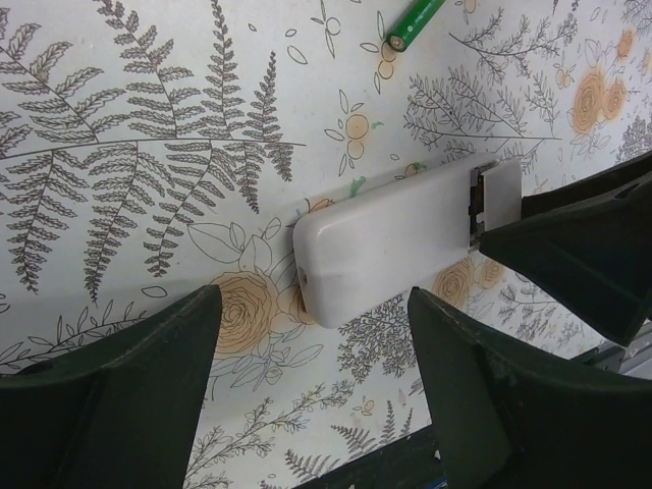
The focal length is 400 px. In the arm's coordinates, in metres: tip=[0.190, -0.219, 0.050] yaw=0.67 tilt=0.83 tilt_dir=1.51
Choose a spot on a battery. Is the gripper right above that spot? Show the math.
Battery: pixel (403, 33)
Going straight down, the gripper lands at: (270, 271)
Gap right in the image: about 0.060 m
Gap up in the image: about 0.099 m
Image right, in the arm's axes = (cos(yaw), sin(yaw)) = (cos(0.67), sin(0.67)) = (0.784, 0.621)
Image up, in the arm's axes = (-sin(yaw), cos(yaw)) = (-0.621, 0.784)
Move = gap right * image right + gap up * image up = 0.060 * (0.784, 0.621) + 0.099 * (-0.621, 0.784) = (-0.014, 0.115) m
Goal = tip + move = (0.190, -0.219) + (-0.014, 0.115) = (0.176, -0.104) m
Length of the move = sqrt((-0.014)^2 + 0.115^2) = 0.116 m
Lined up (within 0.02 m)? 0.116 >= 0.02, so no
